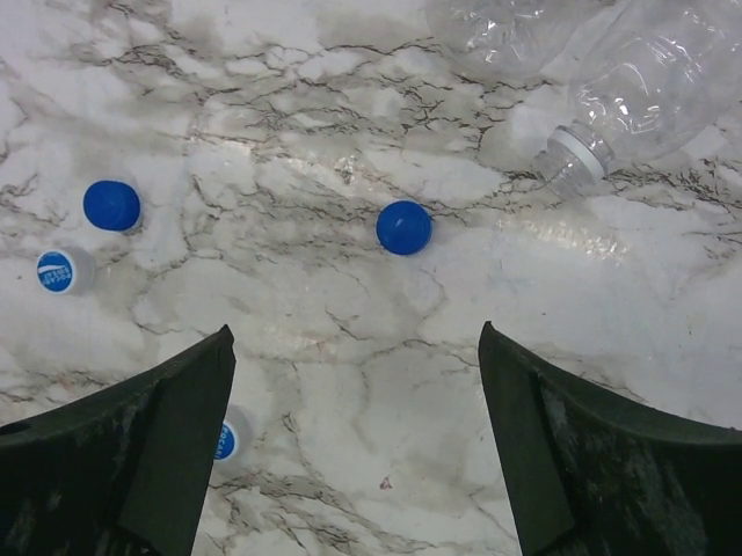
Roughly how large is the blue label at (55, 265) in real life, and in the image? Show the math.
True span ≈ 2.4 cm
Endpoints: (55, 251), (55, 291)
Span in the image = 291 - 251 = 40 px
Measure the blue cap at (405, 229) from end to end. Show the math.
True span ≈ 2.9 cm
Endpoints: (384, 208), (423, 247)
Span in the image = √((423 - 384)² + (247 - 208)²) = 55 px
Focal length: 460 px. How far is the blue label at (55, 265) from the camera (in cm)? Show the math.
Distance = focal length × true span / span in the image = 460 × 2.4 / 40 = 27.6 cm
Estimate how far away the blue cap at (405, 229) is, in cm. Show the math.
Distance = focal length × true span / span in the image = 460 × 2.9 / 55 = 24.3 cm
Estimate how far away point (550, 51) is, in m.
0.237
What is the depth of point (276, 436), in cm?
28.0
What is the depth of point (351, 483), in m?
0.276
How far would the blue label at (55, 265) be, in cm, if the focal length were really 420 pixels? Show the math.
Distance = focal length × true span / span in the image = 420 × 2.4 / 40 = 25.2 cm
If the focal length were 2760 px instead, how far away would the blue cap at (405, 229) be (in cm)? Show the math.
Distance = focal length × true span / span in the image = 2760 × 2.9 / 55 = 145.5 cm
